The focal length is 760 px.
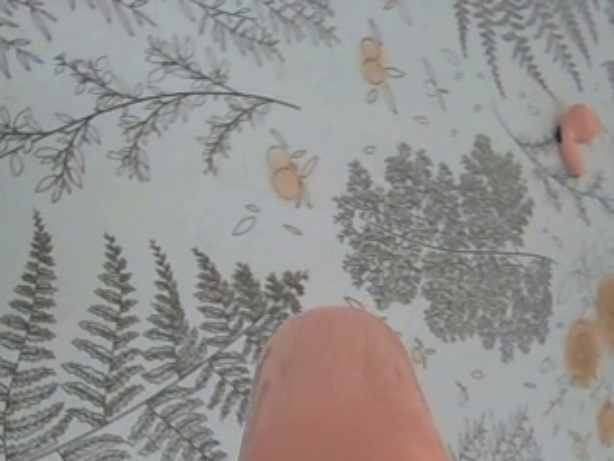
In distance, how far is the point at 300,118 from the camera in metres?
0.240

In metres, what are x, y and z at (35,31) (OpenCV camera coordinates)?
(-0.064, -0.046, 0.186)

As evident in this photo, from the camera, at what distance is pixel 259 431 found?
0.074 metres

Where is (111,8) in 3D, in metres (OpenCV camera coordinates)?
(-0.050, -0.056, 0.201)

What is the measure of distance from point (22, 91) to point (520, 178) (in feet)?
0.693

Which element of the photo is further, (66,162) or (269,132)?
(269,132)

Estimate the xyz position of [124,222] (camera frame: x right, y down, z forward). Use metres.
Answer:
(-0.045, -0.002, 0.192)

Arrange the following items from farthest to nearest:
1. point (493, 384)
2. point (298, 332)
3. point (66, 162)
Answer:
point (493, 384), point (66, 162), point (298, 332)

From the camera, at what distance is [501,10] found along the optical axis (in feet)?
1.094

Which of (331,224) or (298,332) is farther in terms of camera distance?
(331,224)

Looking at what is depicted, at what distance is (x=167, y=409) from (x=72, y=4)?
103 millimetres

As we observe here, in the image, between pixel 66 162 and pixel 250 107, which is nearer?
pixel 66 162

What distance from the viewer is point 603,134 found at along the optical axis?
1.257 feet

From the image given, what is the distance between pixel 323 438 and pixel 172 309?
13.2 cm

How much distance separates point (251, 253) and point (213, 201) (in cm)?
1.9

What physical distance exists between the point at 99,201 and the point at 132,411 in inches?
2.05

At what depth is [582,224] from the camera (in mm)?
353

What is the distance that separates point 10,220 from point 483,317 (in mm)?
181

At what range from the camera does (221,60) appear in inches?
8.75

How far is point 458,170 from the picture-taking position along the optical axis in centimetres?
29.3

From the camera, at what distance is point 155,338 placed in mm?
192

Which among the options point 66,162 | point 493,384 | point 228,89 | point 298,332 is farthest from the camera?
point 493,384

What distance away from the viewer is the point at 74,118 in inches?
7.40
